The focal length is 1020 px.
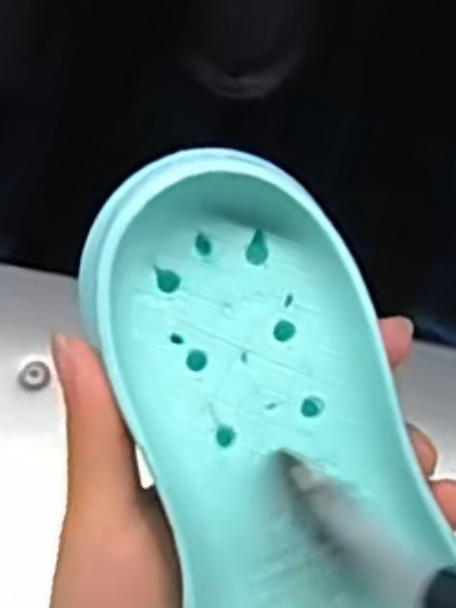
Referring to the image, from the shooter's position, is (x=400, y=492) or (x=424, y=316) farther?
(x=424, y=316)

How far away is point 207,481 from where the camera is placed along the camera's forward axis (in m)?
0.26

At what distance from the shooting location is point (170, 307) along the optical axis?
26.3 cm

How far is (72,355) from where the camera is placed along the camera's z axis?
0.25 m

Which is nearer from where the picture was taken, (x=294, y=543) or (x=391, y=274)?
(x=294, y=543)

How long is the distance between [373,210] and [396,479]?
39.2 cm

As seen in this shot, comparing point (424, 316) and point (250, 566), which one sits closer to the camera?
point (250, 566)

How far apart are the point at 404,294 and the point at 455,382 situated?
90 mm

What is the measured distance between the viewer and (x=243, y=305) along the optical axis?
26.6cm

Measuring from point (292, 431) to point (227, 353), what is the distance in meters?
0.03

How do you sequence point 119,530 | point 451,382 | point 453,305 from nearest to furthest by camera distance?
point 119,530 → point 451,382 → point 453,305

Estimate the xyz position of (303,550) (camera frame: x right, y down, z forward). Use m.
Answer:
(0.020, 0.065, 0.263)

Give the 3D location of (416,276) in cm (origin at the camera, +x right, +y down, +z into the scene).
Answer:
(11.7, -1.7, 62.7)

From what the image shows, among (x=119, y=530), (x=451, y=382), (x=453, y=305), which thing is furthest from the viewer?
(x=453, y=305)

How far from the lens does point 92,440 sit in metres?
0.25

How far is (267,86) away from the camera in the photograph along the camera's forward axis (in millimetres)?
626

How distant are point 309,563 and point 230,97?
405 millimetres

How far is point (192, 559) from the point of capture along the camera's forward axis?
24.9cm

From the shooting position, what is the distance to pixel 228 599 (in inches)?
10.03

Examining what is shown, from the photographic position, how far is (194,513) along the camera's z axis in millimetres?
254

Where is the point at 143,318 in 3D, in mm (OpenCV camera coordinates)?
(-21, 4, 261)
